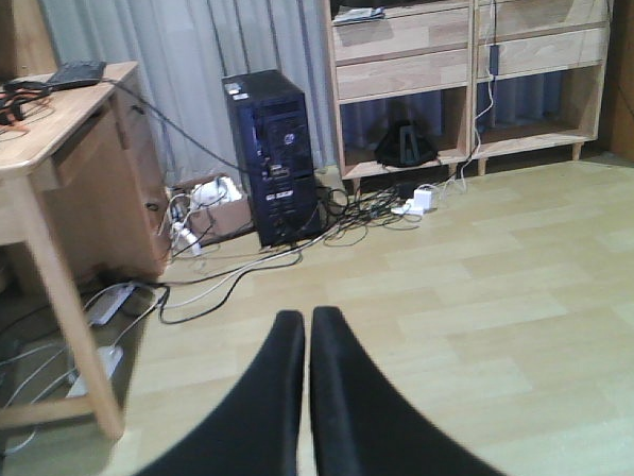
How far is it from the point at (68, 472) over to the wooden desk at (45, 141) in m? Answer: They're about 0.78 meters apart.
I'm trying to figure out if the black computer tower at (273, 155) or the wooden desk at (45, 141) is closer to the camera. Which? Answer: The wooden desk is closer.
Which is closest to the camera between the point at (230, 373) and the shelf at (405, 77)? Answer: The point at (230, 373), I think.
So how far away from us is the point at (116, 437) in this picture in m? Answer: Close to 1.33 meters.
